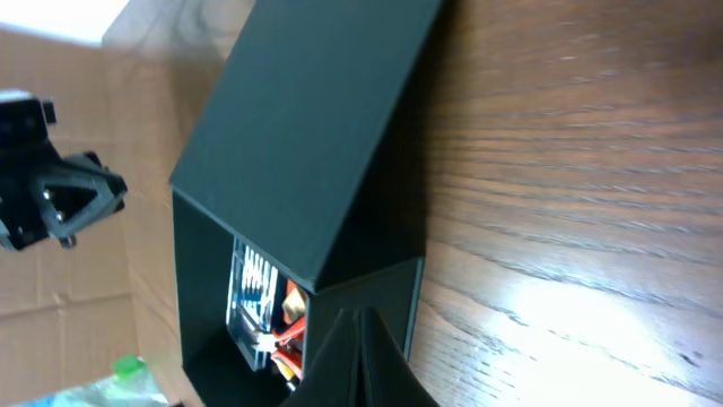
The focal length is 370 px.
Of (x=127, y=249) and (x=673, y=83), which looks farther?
(x=127, y=249)

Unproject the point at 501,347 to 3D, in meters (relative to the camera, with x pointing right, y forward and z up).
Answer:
(0.073, 0.186, -0.074)

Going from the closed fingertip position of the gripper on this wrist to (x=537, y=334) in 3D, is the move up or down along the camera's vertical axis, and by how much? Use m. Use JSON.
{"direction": "down", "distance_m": 0.027}

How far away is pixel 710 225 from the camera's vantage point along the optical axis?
12.3cm

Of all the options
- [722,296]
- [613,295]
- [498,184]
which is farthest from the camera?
[498,184]

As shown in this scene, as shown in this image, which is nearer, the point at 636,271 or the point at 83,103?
the point at 636,271

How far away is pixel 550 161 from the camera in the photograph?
0.157 meters

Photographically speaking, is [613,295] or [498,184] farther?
[498,184]

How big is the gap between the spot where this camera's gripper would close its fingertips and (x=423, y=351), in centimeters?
14.8

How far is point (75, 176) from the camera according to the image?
1.017 ft

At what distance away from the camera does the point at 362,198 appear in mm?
248

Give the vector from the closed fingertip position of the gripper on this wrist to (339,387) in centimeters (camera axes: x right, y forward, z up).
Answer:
(-0.3, -3.6, 0.5)

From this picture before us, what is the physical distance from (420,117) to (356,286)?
0.324ft

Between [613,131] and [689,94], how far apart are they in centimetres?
2.4

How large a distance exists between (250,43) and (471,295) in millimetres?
238

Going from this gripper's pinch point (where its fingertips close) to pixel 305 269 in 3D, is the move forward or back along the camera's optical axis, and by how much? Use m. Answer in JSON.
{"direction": "forward", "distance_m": 0.069}

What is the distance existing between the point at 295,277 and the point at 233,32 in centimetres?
28.6

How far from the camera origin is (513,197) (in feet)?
0.562

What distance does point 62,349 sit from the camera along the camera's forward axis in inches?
33.70

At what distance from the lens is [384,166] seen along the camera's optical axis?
0.229 metres

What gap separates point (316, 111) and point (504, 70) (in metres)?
0.094

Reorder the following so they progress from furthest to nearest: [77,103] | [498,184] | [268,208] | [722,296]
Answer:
[77,103]
[268,208]
[498,184]
[722,296]

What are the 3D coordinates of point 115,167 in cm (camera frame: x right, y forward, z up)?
(-58.0, 87.0, 8.2)

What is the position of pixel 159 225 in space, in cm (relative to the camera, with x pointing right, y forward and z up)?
(-35.1, 64.5, -4.2)

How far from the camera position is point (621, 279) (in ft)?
0.469

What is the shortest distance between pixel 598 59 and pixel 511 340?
0.431ft

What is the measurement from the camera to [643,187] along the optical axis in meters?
0.134
